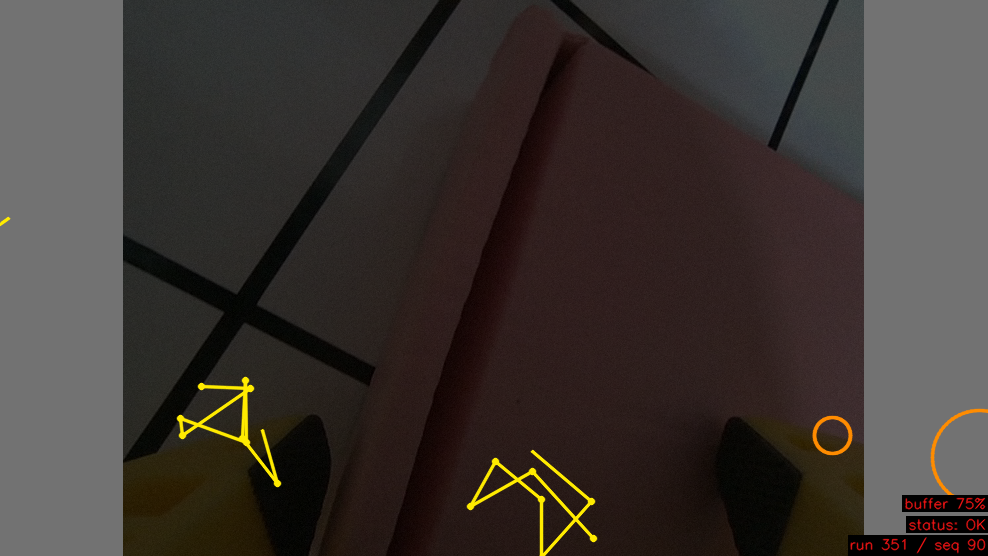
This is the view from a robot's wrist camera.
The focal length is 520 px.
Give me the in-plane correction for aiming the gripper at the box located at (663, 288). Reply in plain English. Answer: Translate 2.5 centimetres right and 2.5 centimetres up.
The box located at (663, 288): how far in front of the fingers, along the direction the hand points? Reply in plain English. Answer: Approx. 1.2 centimetres.
